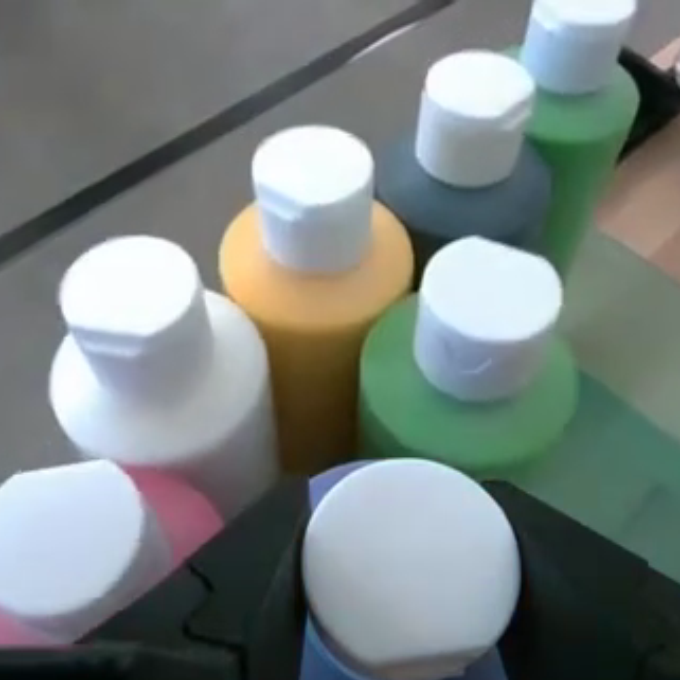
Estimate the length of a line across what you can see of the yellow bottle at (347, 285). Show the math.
True size ≈ 4.3 cm
Endpoints: (252, 317), (413, 264)
Size in the image = sqrt((413 - 252)^2 + (317 - 264)^2) = 169 px
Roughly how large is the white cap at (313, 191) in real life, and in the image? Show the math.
True size ≈ 3.3 cm
Endpoints: (313, 126), (313, 272)
Size in the image = 272 - 126 = 146 px
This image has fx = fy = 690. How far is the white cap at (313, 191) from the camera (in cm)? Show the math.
Depth = focal length * true size / size in the image = 690 * 3.3 / 146 = 15.6 cm
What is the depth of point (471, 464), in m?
0.15
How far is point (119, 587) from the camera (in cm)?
10.6
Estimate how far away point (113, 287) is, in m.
0.14
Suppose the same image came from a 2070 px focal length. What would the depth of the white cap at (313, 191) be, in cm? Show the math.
Depth = focal length * true size / size in the image = 2070 * 3.3 / 146 = 46.8 cm
